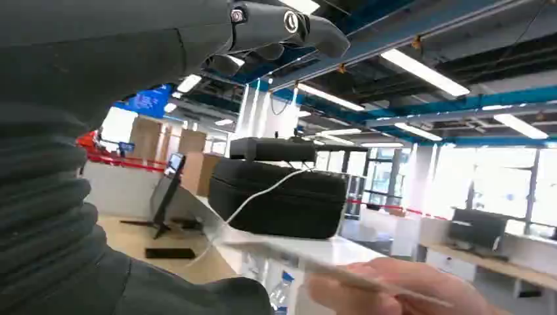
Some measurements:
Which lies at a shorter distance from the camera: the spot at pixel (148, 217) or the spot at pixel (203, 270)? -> Measured from the camera, the closer of the spot at pixel (148, 217) and the spot at pixel (203, 270) is the spot at pixel (203, 270).
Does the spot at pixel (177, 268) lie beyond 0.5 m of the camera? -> Yes
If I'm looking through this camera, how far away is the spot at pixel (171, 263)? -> In camera coordinates, the spot at pixel (171, 263) has a depth of 0.910 m.
